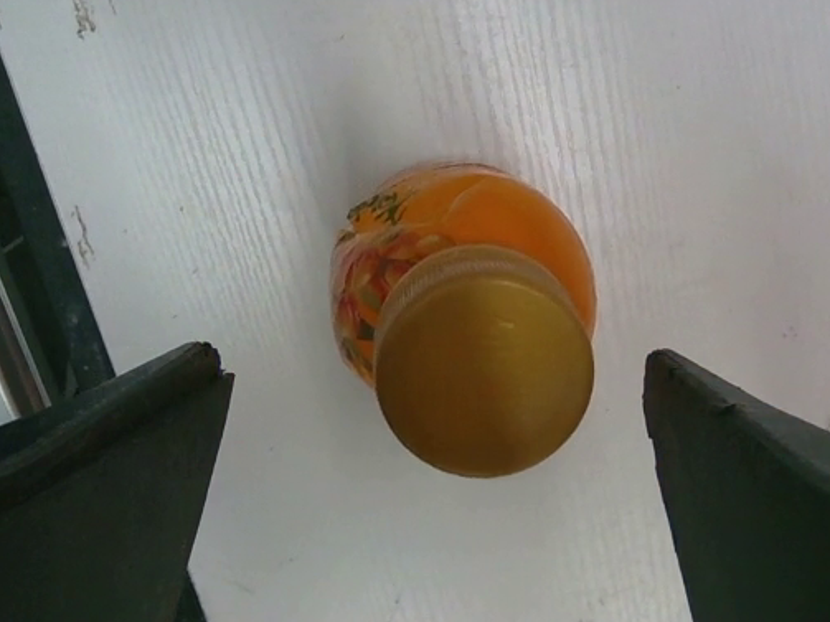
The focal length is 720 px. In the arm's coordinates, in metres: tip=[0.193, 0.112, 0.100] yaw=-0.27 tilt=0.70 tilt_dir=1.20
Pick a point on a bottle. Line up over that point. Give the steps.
Bottle: pixel (461, 261)
Where the gripper would land: (430, 359)
Error right in the picture ≈ 0.005 m
Error up in the picture ≈ 0.024 m
Picture right, in the arm's axes = (cos(yaw), sin(yaw)) = (cos(-0.27), sin(-0.27)) = (0.964, -0.267)
Picture up, in the arm's axes = (-sin(yaw), cos(yaw)) = (0.267, 0.964)
Move = error right * picture right + error up * picture up = 0.005 * (0.964, -0.267) + 0.024 * (0.267, 0.964) = (0.011, 0.022) m
Target = tip + move = (0.193, 0.112) + (0.011, 0.022) = (0.204, 0.134) m
Distance to move = sqrt(0.011^2 + 0.022^2) = 0.025 m
Lined up to begin with (within 0.02 m)? 0.025 >= 0.02, so no
